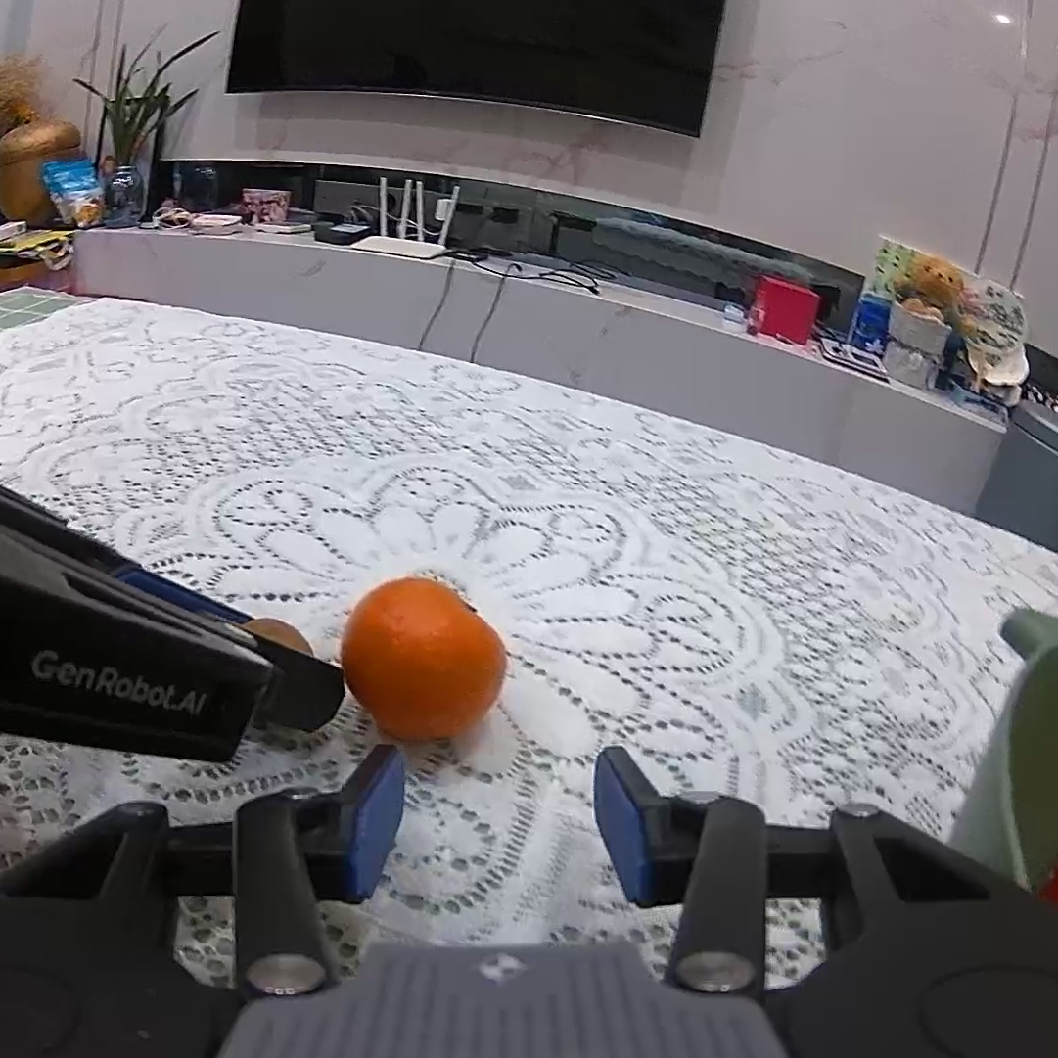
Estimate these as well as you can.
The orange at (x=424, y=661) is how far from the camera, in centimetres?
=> 18.0 centimetres
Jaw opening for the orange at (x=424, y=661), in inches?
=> 1.7 inches
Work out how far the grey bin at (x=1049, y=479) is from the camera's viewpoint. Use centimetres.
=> 107.9 centimetres
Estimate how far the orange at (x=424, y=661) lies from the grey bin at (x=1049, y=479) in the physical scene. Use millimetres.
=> 1391 millimetres
